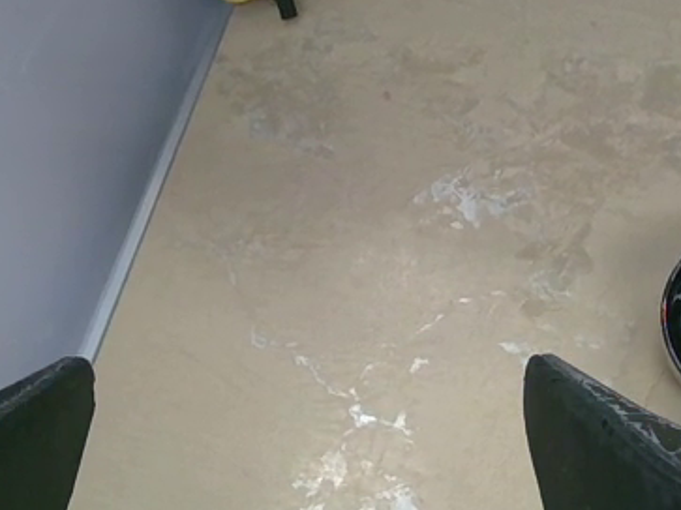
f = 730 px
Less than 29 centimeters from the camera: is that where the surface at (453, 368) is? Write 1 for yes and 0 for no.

0

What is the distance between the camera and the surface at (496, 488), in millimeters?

430

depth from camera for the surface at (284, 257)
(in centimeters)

50.5

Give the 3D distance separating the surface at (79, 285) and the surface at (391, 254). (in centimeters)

23.0

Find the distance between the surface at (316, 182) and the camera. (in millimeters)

521

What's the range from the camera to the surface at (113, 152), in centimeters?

54.2

